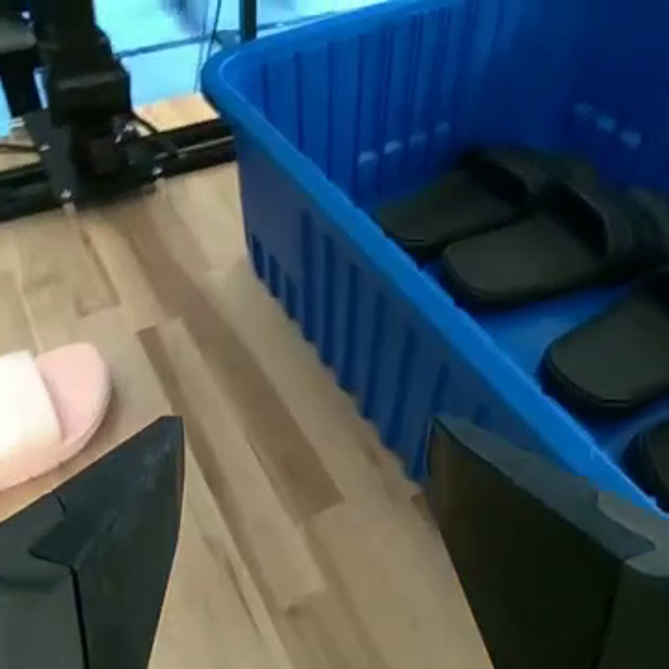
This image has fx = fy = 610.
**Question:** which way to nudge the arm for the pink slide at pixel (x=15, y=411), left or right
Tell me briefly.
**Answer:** Left.

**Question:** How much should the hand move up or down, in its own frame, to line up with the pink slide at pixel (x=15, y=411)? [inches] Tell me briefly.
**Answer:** It's 6.0 inches down in the gripper's frame.

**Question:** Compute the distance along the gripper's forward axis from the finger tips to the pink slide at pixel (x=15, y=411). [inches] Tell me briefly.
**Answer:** Approx. 11.8 inches.

